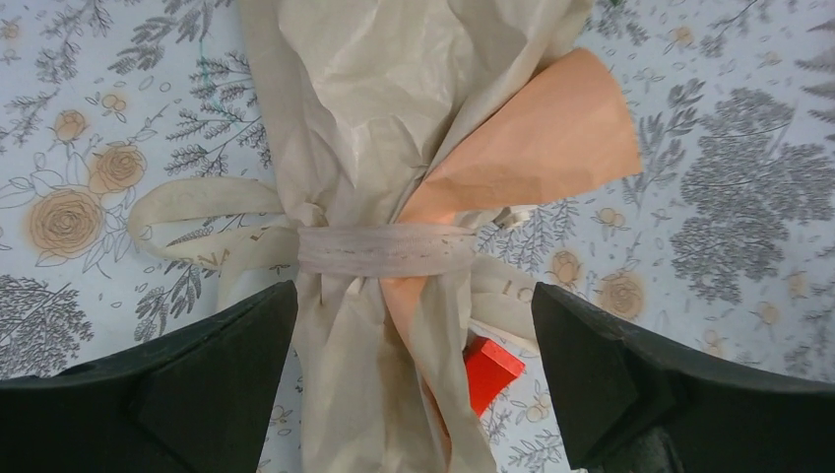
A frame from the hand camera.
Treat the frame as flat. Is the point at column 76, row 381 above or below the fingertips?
Below

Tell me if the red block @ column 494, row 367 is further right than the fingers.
Yes

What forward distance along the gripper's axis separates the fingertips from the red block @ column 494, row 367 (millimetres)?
Approximately 12 millimetres

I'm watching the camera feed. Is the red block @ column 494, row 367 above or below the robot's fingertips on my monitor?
Below

